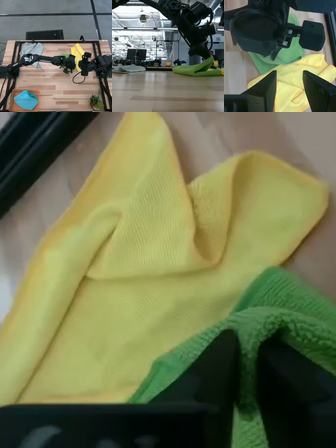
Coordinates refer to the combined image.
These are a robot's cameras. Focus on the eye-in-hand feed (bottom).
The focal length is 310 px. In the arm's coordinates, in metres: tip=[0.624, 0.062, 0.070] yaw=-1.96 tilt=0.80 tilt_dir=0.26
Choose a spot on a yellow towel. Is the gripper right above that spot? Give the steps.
Yellow towel: pixel (142, 276)
Going straight down, the gripper lands at: (294, 350)
Offset right in the image ≈ -0.096 m
Offset up in the image ≈ 0.052 m
Image right, in the arm's axes = (cos(yaw), sin(yaw)) = (cos(-1.96), sin(-1.96)) = (-0.379, -0.925)
Image up, in the arm's axes = (-sin(yaw), cos(yaw)) = (0.925, -0.379)
Move = offset right × image right + offset up × image up = -0.096 × (-0.379, -0.925) + 0.052 × (0.925, -0.379) = (0.084, 0.069) m
Goal = tip + move = (0.624, 0.062) + (0.084, 0.069) = (0.708, 0.131) m
Distance to move = √(0.084² + 0.069²) = 0.109 m
Lined up (within 0.02 m)? 0.109 ≥ 0.02, so no
